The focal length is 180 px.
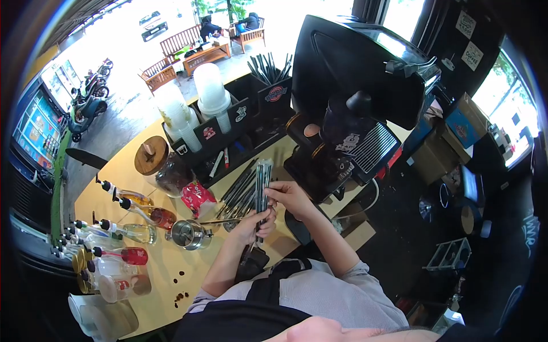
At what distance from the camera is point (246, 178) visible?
1.961 ft

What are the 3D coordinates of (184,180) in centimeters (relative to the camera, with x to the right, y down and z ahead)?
(-31.4, 1.4, 53.1)

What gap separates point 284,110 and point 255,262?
57.1 centimetres

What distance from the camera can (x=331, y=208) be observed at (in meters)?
0.584

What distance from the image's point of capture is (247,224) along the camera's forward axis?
394 mm

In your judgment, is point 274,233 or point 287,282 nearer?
point 287,282

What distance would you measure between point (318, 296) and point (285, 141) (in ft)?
1.827

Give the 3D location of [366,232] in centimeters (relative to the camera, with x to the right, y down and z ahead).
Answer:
(70.2, 43.9, 120.9)

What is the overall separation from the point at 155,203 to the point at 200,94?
0.452 meters

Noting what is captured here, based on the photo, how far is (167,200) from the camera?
55.7cm

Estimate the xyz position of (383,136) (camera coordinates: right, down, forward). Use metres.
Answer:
(0.422, -0.159, 0.593)

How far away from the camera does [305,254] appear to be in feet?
2.100

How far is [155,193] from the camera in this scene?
572mm

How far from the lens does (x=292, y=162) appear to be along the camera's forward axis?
23.73 inches

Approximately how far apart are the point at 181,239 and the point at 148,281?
29.2cm

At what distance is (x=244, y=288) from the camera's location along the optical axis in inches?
11.51

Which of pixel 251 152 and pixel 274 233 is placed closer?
pixel 274 233

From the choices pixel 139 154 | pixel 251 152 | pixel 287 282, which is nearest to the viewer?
pixel 287 282

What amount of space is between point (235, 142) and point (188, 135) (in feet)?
0.810

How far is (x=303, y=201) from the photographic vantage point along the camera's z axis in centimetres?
39.4

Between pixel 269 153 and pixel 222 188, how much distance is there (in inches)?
8.37

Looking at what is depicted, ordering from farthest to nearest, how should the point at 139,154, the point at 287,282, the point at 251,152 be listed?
the point at 251,152 → the point at 139,154 → the point at 287,282
